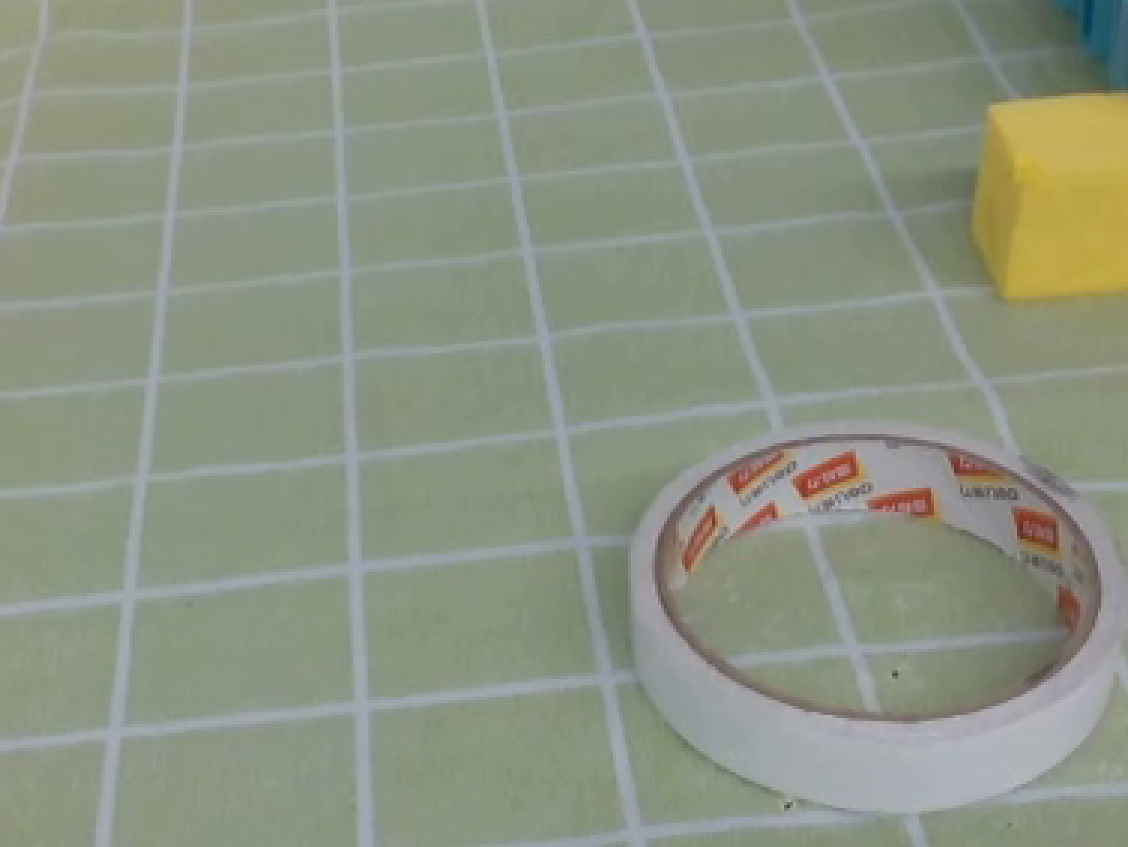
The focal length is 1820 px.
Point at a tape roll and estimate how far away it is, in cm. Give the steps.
Position in the image: (812, 752)
Edge pixels: (632, 618), (1126, 618)
Apparent size = 1126 - 632 = 494 px
Real size ≈ 9.4 cm
Depth = focal length · real size / apparent size = 1820 · 9.4 / 494 = 34.6 cm
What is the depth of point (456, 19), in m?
0.638
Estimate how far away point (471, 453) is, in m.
0.438
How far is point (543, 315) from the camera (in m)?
0.484
